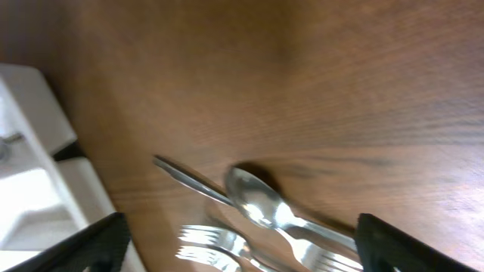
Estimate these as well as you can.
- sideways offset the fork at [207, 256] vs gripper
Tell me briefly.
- 0.034 m left, more or less.
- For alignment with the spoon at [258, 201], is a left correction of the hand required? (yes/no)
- No.
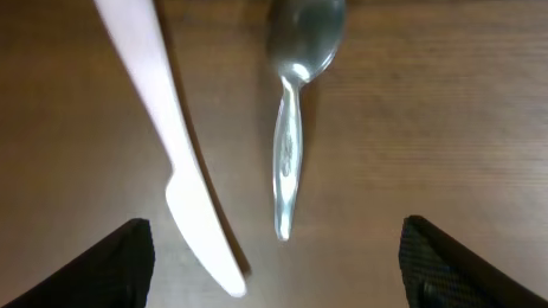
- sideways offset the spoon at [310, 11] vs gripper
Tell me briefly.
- 0.012 m right, more or less.
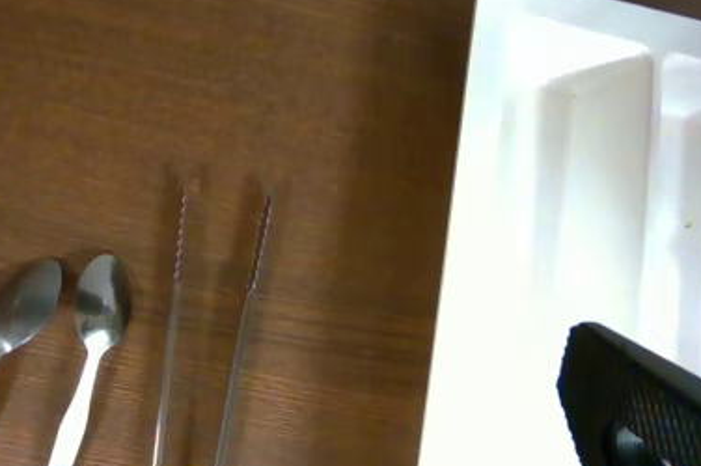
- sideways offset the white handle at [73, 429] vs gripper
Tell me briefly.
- 0.091 m left, more or less.
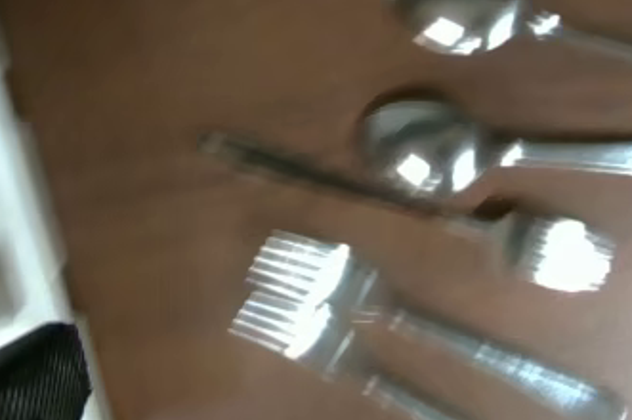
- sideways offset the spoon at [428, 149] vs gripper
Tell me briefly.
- 0.024 m right, more or less.
